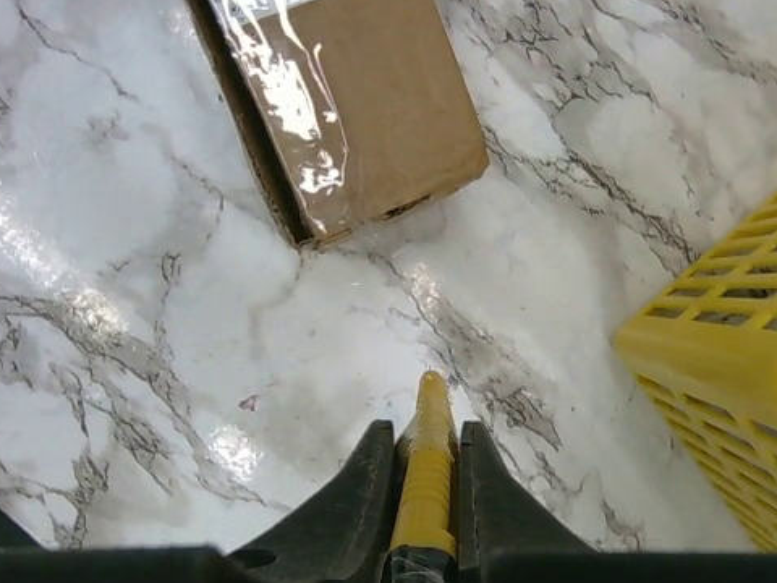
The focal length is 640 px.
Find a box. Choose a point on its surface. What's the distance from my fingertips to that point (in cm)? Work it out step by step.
Where the fingertips would meet: pixel (433, 434), depth ≈ 14.9 cm
Box: pixel (331, 54), depth ≈ 21.0 cm
Ahead = object depth - fingertip depth = 21.0 - 14.9 = 6.1 cm
Right of the fingertips ≈ -3.7 cm
Down from the fingertips ≈ -11.8 cm
Distance = √(ahead² + right² + down²) = √(6.1² + (-3.7)² + (-11.8)²) = 13.8 cm
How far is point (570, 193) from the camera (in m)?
0.314
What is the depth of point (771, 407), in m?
0.182
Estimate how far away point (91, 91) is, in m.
0.262
